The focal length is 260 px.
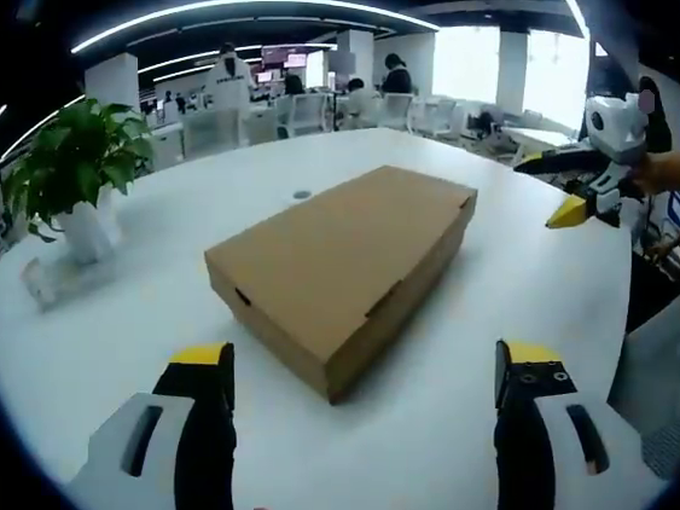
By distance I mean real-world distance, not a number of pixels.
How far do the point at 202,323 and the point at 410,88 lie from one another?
337.6 cm

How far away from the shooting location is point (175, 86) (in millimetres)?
4435

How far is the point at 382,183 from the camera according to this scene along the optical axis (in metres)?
0.317

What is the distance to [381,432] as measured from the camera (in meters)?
0.167

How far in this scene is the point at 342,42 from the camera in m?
4.957

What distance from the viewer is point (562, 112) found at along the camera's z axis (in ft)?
8.544

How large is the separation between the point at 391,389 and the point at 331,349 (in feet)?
0.329

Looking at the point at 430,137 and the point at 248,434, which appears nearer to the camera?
the point at 248,434

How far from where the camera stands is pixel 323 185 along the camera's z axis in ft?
1.789

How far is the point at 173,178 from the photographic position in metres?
0.686

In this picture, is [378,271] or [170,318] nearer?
[378,271]

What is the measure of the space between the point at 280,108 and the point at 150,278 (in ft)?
9.091

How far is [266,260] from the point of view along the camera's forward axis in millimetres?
200

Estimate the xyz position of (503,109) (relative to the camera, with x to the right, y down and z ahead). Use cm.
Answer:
(301.3, -268.9, 350.0)

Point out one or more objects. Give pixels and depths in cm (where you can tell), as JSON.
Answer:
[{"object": "shoe box", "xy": [341, 266], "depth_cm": 19.2}, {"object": "round white desk", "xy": [122, 318]}]

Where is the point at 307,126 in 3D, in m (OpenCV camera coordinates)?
(-0.391, -1.434, 2.618)

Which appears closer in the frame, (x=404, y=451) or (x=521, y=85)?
(x=404, y=451)

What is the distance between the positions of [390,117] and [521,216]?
8.945ft
